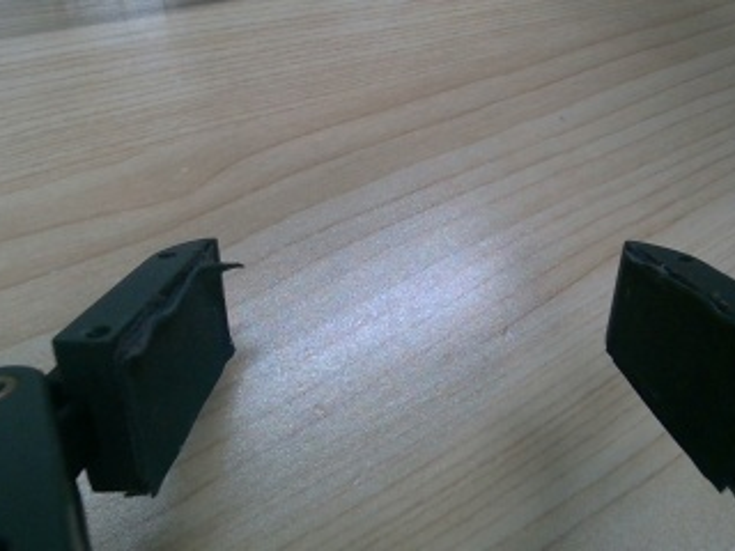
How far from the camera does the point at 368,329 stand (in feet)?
0.394

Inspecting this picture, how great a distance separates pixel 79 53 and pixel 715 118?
216mm

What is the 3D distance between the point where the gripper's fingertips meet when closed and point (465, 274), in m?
0.023

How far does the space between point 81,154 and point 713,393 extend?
0.484 feet

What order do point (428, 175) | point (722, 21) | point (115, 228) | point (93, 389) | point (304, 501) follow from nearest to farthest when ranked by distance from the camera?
point (93, 389) → point (304, 501) → point (115, 228) → point (428, 175) → point (722, 21)

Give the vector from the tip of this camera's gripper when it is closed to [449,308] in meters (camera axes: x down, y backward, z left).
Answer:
(0.006, -0.015, -0.006)

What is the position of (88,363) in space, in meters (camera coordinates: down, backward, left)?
(0.011, -0.066, 0.036)

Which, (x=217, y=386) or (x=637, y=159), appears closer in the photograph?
(x=217, y=386)

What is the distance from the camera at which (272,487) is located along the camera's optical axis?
0.101 m

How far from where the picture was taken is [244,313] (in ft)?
0.386

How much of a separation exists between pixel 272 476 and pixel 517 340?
66 mm

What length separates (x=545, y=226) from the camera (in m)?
0.143

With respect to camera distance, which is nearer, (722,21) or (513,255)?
(513,255)

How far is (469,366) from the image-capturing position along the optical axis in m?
0.119

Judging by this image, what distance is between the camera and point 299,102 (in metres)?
0.152

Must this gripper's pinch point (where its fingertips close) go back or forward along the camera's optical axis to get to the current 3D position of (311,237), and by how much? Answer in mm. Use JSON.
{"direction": "forward", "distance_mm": 19}

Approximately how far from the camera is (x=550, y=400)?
11.8 centimetres

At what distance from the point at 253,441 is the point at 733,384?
86 mm

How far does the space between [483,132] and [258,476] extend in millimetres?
119

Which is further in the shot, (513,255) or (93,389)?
(513,255)

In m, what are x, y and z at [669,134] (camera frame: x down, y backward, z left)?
(-0.050, -0.171, -0.107)

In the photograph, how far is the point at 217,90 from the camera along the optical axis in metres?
0.149

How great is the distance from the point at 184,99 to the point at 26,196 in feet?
0.160

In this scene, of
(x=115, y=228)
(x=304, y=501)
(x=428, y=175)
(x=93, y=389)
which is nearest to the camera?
(x=93, y=389)

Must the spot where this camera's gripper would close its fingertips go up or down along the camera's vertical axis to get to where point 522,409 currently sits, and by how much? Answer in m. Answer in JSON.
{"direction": "down", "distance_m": 0.030}

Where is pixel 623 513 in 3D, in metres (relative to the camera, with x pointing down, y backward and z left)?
(0.053, -0.107, -0.057)

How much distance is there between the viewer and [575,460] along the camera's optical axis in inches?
4.40
